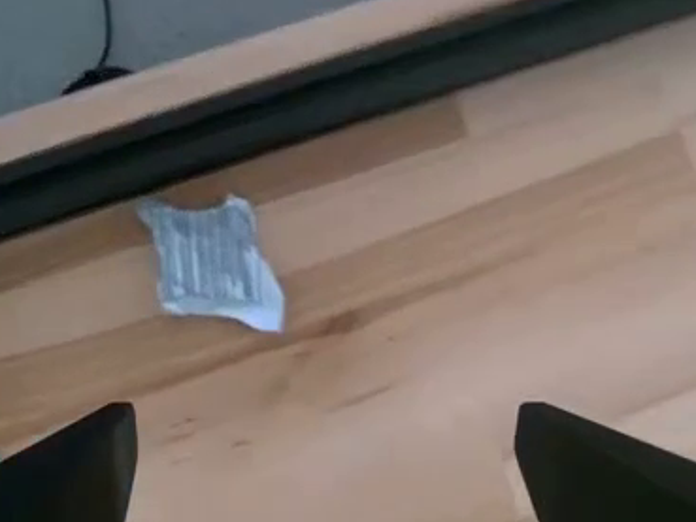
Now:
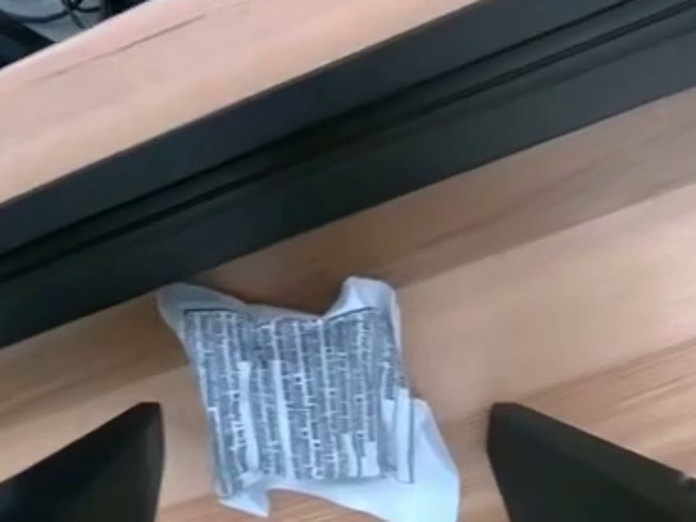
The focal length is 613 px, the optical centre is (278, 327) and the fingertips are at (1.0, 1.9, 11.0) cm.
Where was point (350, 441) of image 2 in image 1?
[229, 278]
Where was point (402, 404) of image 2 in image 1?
[254, 258]
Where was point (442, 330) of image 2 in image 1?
[277, 225]
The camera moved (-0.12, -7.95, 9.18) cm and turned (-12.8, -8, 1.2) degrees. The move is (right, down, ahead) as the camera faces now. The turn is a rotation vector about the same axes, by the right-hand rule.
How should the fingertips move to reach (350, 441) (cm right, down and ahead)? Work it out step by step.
Match in image 1: (229, 278)
Lens distortion: small
Without the rotation = (229, 278) rotated by (12.8, 8, -1.2) degrees = (312, 135)
Disparity in y = 135 - 441 = -306 px
Pixels from centre = 135 - 327 = -192 px
Depth = (focal length * move down - pixels from centre * move ahead) / disparity = (613 * (-7.95) - (-192) * 9.18) / (-306) = (-4873.35 - (-1762.56)) / (-306) = -3110.79 / (-306) = 10.2 cm
Right of the camera = (x - centre x) * depth / focal length = (350 - 278) * 10.2 / 613 = 1.2 cm
Down from the camera = (y - centre y) * depth / focal length = (441 - 327) * 10.2 / 613 = 1.9 cm
Offset = (right, down, depth) - fingertips = (1.2, 1.9, 10.2) - (1.0, 1.9, 11.0) = (0.2, 0.0, -0.8) cm
Between the fingers? yes
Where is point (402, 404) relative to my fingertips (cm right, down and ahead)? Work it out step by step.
Match in image 1: (254, 258)
Lens distortion: small
Without the rotation = (254, 258) rotated by (12.8, 8, -1.2) degrees = (338, 112)
Disparity in y = 112 - 404 = -292 px
Pixels from centre = 112 - 327 = -215 px
Depth = (focal length * move down - pixels from centre * move ahead) / disparity = (613 * (-7.95) - (-215) * 9.18) / (-292) = (-4873.35 - (-1973.7)) / (-292) = -2899.65 / (-292) = 9.9 cm
Right of the camera = (x - centre x) * depth / focal length = (402 - 278) * 9.9 / 613 = 2.0 cm
Down from the camera = (y - centre y) * depth / focal length = (404 - 327) * 9.9 / 613 = 1.2 cm
Offset = (right, down, depth) - fingertips = (2.0, 1.2, 9.9) - (1.0, 1.9, 11.0) = (1.0, -0.7, -1.1) cm
Between the fingers? yes
